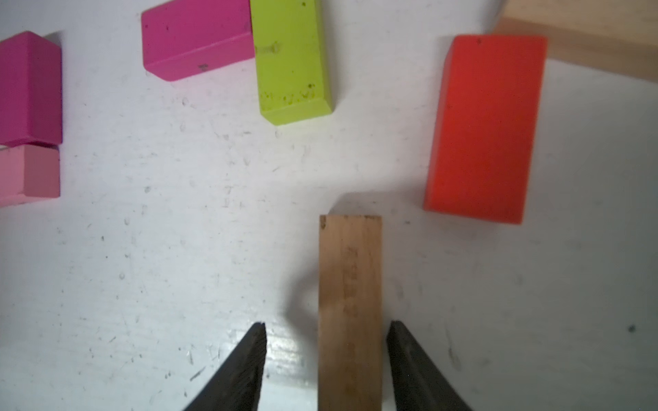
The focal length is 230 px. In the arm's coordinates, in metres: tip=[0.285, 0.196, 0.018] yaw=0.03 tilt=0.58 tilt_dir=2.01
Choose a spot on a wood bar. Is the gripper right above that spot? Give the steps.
Wood bar: at (350, 284)
Going straight down, the gripper lands at: (328, 334)
Gap right in the picture ~ 0.011 m
Gap up in the picture ~ 0.022 m
Picture right, in the arm's axes = (cos(yaw), sin(yaw)) = (cos(0.03), sin(0.03)) = (1.000, 0.030)
Picture up, in the arm's axes = (-sin(yaw), cos(yaw)) = (-0.030, 1.000)
Move = gap right * picture right + gap up * picture up = 0.011 * (1.000, 0.030) + 0.022 * (-0.030, 1.000) = (0.010, 0.022) m
Goal = tip + move = (0.285, 0.196) + (0.010, 0.022) = (0.295, 0.218) m
Length of the move = sqrt(0.010**2 + 0.022**2) = 0.024 m
Lined up (within 0.02 m)? 0.024 >= 0.02, so no
